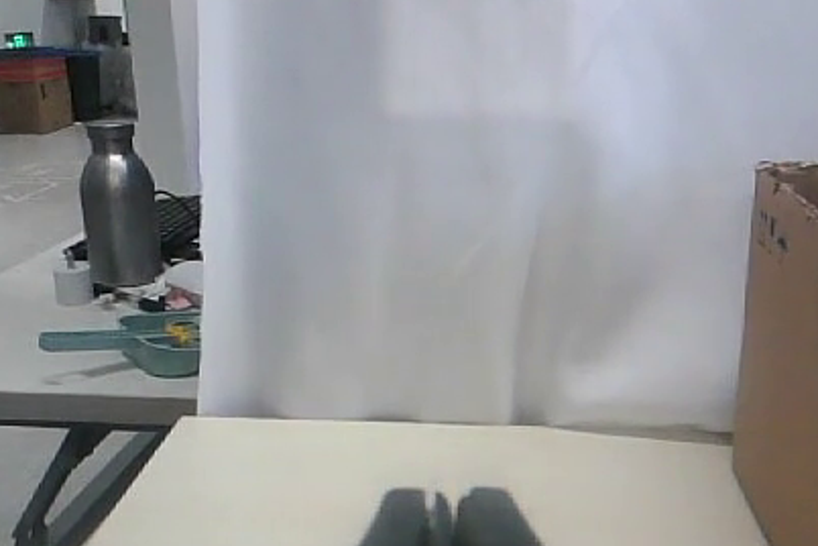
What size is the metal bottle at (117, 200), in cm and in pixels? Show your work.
Real size ~ 15.0 cm
Opposite edges: (110, 120), (126, 286)
Size in the image = sqrt((126 - 110)**2 + (286 - 120)**2) = 167 px
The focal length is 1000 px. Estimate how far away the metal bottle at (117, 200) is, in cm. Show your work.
Depth = focal length * real size / size in the image = 1000 * 15.0 / 167 = 89.8 cm
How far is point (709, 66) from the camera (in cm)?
61.2
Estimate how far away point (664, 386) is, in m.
0.686
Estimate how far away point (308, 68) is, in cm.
60.1
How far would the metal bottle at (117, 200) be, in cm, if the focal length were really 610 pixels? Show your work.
Depth = focal length * real size / size in the image = 610 * 15.0 / 167 = 54.8 cm
